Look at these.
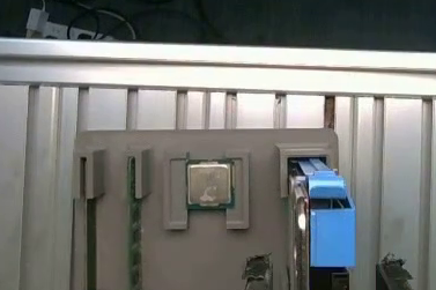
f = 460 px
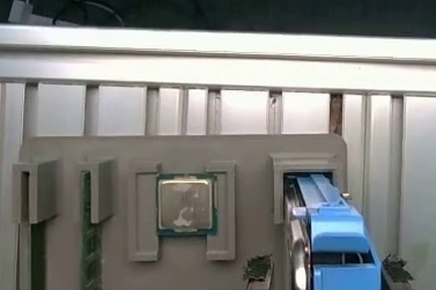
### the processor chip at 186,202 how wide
About 1.4 in

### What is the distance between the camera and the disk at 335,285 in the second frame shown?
About 5.4 in

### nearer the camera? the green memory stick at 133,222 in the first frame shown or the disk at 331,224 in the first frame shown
The disk

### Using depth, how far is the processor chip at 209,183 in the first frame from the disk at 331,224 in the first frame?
About 6.2 in

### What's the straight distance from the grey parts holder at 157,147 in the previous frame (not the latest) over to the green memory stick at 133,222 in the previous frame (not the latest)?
About 2.3 in

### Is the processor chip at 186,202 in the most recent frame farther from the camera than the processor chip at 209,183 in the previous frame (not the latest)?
No

